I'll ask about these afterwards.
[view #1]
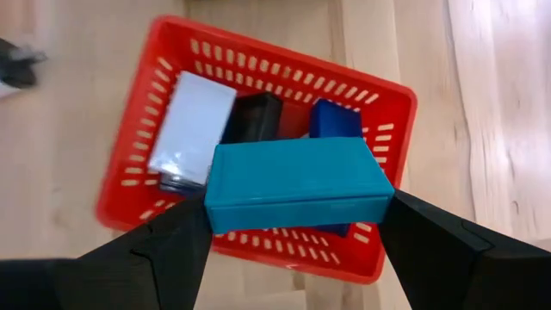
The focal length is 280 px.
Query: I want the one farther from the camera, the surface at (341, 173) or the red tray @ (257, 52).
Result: the red tray @ (257, 52)
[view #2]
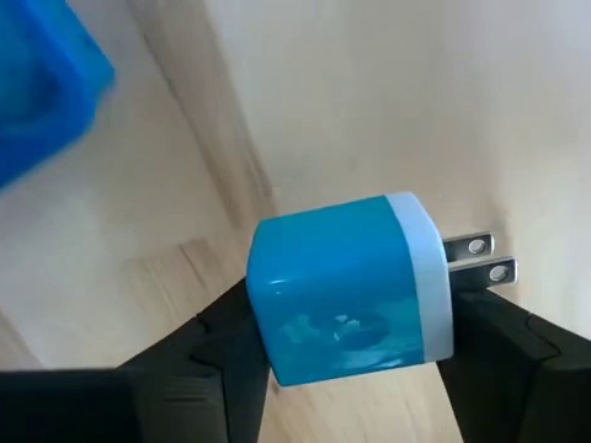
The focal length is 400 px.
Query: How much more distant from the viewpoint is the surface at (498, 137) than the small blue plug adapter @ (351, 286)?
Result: about 4.9cm
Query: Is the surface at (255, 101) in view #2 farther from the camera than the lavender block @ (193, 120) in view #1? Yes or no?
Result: no
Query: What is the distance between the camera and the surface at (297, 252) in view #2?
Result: about 8.4cm
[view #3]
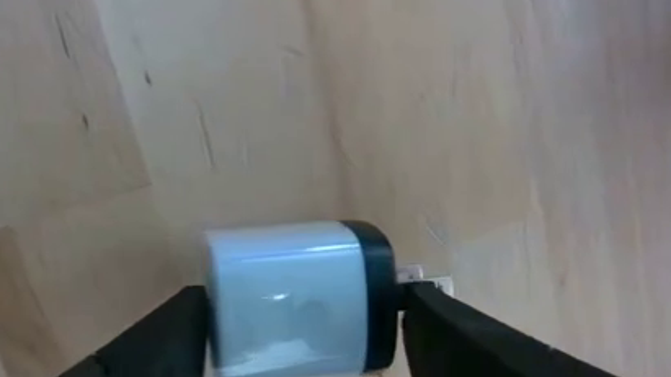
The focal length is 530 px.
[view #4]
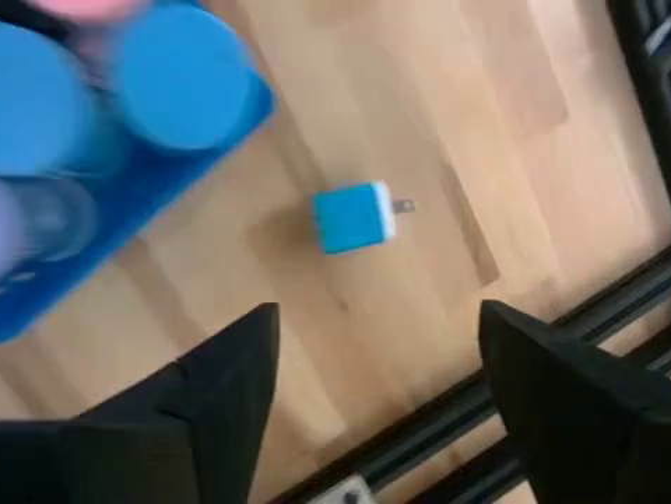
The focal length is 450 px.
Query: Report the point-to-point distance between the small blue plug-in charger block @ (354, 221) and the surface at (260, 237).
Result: about 5.6cm
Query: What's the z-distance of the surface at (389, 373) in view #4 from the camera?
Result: about 29.0cm
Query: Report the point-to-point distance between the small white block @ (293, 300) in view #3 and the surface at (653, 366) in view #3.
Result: about 11.9cm
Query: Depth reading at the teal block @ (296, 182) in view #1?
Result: about 9.7cm
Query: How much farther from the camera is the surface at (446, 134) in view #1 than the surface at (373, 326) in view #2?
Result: 14.7cm
